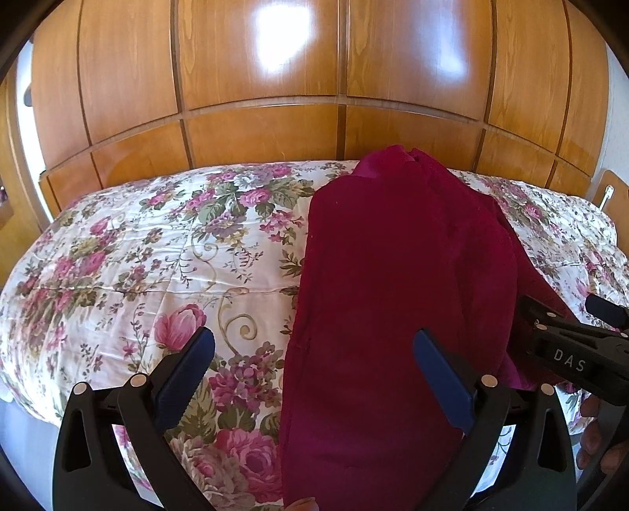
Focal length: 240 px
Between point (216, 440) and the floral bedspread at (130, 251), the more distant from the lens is the floral bedspread at (130, 251).
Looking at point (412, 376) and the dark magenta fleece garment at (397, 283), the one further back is the dark magenta fleece garment at (397, 283).
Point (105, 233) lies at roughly 32.6 cm from the camera.
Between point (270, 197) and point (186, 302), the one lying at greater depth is point (270, 197).
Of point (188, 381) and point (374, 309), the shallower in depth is point (188, 381).
